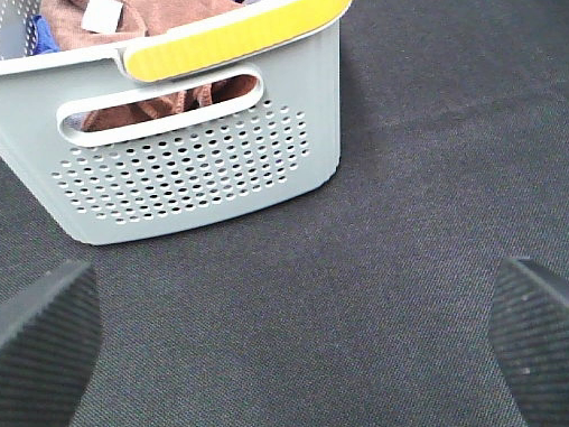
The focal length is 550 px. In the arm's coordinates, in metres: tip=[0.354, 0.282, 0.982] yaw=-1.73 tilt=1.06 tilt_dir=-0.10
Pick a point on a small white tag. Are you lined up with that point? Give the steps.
Small white tag: at (104, 12)
Where the gripper would land if it went straight down: below the picture
Offset right in the picture ≈ -0.177 m
Offset up in the picture ≈ 0.345 m
Picture right, in the arm's axes = (cos(yaw), sin(yaw)) = (cos(-1.73), sin(-1.73)) = (-0.159, -0.987)
Picture up, in the arm's axes = (-sin(yaw), cos(yaw)) = (0.987, -0.159)
Move = offset right × picture right + offset up × picture up = -0.177 × (-0.159, -0.987) + 0.345 × (0.987, -0.159) = (0.369, 0.120) m
New position = tip + move = (0.354, 0.282) + (0.369, 0.120) = (0.723, 0.402) m
Length of the move = √(0.369² + 0.120²) = 0.388 m
Lined up (within 0.02 m)? 0.388 ≥ 0.02, so no
